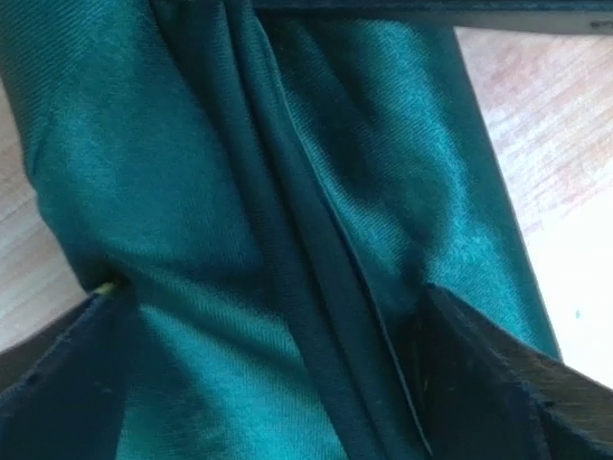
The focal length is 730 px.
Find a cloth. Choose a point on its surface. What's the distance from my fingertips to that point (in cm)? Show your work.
Where the fingertips would meet: at (276, 307), depth ≈ 14.9 cm
Cloth: at (262, 166), depth ≈ 14.9 cm
Ahead = object depth - fingertip depth = 14.9 - 14.9 = 0.0 cm
Right of the fingertips ≈ -0.3 cm
Down from the fingertips ≈ -2.9 cm
Straight-line distance = √(ahead² + right² + down²) = √(0.0² + (-0.3)² + (-2.9)²) = 2.9 cm
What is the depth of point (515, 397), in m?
0.091
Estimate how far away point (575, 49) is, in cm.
16.5
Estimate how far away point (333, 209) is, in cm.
15.0
